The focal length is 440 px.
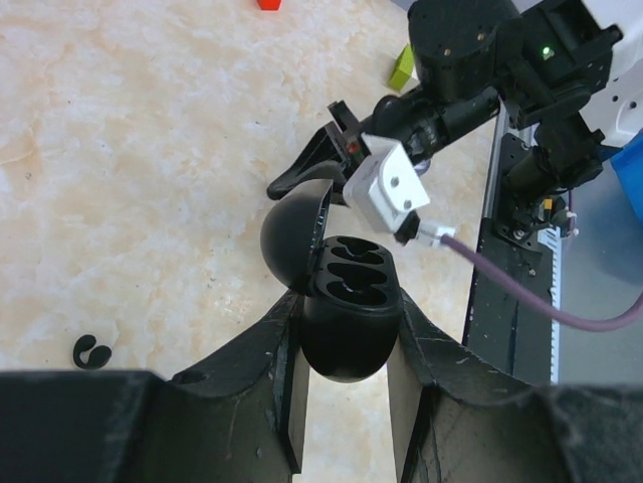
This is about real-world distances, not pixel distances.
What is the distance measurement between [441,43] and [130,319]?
309mm

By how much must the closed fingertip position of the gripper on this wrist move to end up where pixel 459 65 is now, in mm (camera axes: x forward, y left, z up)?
(127, -81, 133)

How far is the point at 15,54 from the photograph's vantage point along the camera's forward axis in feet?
1.374

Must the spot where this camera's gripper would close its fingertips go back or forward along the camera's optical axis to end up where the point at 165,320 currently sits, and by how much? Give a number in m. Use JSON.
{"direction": "forward", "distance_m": 0.217}

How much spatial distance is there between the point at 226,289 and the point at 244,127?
0.188m

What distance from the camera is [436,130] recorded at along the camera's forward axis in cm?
34.2

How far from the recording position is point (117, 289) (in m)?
0.363

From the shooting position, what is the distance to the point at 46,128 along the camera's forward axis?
39.9 centimetres

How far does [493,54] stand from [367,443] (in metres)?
0.328

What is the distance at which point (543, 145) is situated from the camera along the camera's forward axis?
0.522 m

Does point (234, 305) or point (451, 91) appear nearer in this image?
point (451, 91)

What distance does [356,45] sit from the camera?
617mm

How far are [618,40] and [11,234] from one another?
48.0cm

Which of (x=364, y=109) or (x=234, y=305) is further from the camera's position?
(x=364, y=109)

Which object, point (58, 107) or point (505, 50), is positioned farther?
point (58, 107)

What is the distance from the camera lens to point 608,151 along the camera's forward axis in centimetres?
46.3

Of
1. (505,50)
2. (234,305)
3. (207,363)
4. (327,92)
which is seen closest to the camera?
(207,363)

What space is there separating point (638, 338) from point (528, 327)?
20.2cm

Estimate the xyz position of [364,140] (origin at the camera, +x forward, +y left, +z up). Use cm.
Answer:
(30.7, -3.1, 7.2)

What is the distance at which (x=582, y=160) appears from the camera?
1.576ft

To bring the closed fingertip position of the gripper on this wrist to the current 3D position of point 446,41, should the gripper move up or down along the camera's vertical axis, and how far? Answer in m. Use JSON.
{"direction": "up", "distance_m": 0.147}

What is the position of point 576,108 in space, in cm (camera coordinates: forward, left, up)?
(32.9, -20.1, 10.5)

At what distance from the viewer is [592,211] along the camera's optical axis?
0.656m

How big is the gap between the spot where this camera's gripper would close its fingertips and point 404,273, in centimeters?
33.7

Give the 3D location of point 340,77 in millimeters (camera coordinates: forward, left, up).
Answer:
(573, -25, 216)

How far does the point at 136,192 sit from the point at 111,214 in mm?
31

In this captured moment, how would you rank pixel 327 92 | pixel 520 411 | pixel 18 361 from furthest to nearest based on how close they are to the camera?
pixel 327 92, pixel 18 361, pixel 520 411
